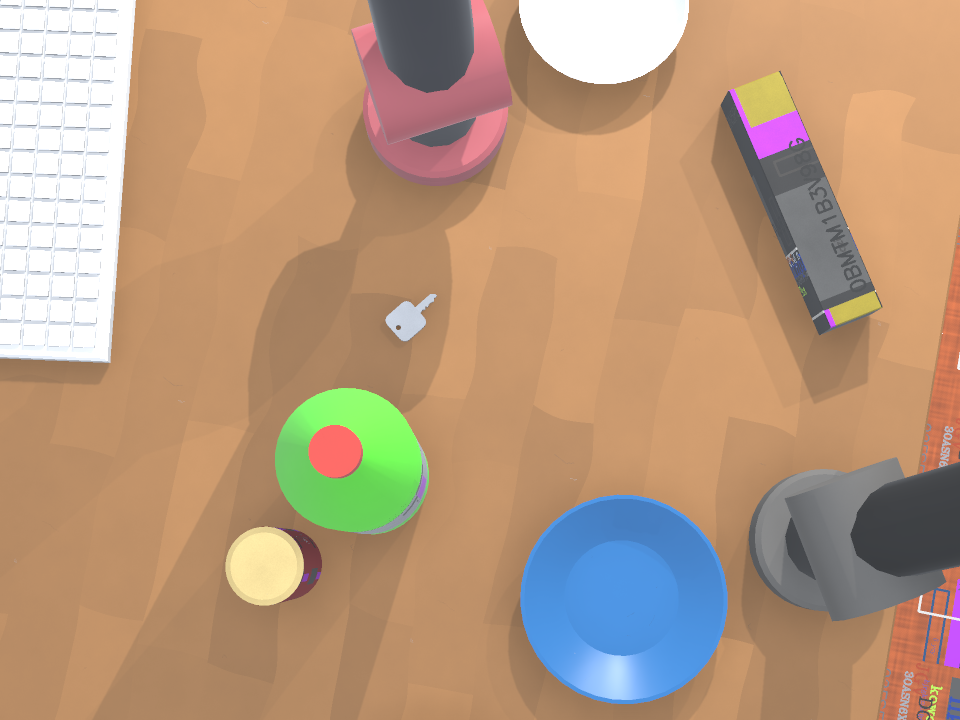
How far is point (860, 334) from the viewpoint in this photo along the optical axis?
1220mm

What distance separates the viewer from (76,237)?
3.972ft

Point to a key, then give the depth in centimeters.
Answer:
[408,318], 121.7 centimeters

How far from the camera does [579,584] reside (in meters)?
1.19

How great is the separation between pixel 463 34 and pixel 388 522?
0.32m

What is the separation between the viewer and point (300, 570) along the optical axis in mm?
1067

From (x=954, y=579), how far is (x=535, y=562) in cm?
89.2

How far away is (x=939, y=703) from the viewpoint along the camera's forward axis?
1.87 m

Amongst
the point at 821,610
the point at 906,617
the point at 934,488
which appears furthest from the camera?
the point at 906,617

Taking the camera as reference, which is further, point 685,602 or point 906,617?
point 906,617

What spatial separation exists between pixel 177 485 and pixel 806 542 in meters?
0.47

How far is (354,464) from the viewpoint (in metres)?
0.90

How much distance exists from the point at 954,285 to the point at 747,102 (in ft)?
2.72

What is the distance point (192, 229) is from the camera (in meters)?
1.23

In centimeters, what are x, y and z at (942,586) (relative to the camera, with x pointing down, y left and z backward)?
(27.0, -55.2, -188.8)

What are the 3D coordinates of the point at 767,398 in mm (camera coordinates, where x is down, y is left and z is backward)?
(30, -221, -1214)

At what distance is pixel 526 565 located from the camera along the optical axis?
1175 millimetres

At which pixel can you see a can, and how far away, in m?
(272, 565), 1.065 m

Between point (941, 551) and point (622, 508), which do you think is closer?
point (941, 551)
